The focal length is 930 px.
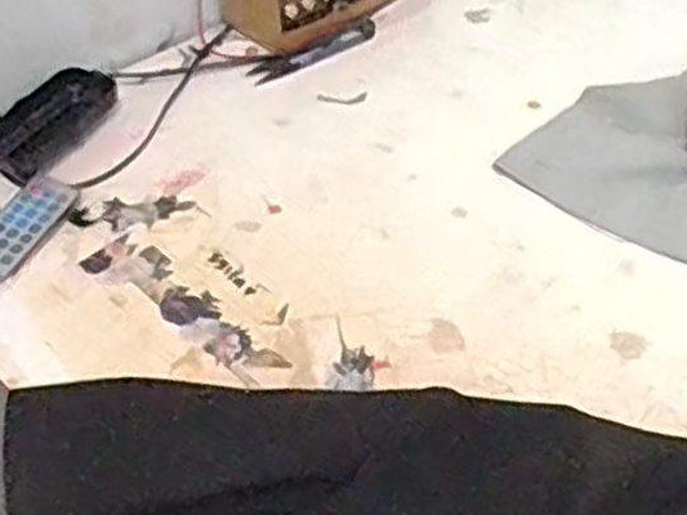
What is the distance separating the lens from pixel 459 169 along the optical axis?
0.643 meters

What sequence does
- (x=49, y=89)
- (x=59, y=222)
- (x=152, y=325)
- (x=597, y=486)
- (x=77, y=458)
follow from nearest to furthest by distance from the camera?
(x=597, y=486) → (x=77, y=458) → (x=152, y=325) → (x=59, y=222) → (x=49, y=89)

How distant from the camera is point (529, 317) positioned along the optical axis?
1.811 feet

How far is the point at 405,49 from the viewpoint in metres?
0.731

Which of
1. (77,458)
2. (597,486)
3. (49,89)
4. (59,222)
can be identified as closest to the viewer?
(597,486)

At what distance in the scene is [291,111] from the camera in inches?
26.70

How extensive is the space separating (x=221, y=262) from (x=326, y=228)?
7.3 cm

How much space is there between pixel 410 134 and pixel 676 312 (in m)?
0.222

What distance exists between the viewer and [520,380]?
1.722ft

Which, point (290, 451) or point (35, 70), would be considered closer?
point (290, 451)

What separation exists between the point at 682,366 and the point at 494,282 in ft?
0.384

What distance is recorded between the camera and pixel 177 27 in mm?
739

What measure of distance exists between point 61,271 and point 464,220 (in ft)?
0.848

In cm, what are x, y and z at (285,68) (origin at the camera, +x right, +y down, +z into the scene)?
(-4.5, -14.6, 71.9)

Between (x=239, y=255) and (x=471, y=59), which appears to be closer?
(x=239, y=255)

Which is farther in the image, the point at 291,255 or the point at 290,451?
the point at 291,255

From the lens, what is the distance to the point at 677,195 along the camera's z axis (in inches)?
23.97

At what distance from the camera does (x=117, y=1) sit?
2.281ft

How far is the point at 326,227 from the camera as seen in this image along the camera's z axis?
0.607 metres

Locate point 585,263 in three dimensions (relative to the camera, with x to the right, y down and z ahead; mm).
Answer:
(150, 4, 579)

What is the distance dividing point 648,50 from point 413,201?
251 millimetres

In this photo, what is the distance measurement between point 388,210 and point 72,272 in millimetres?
206

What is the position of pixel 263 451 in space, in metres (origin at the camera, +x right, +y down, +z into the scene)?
(-0.038, 0.093, 0.445)
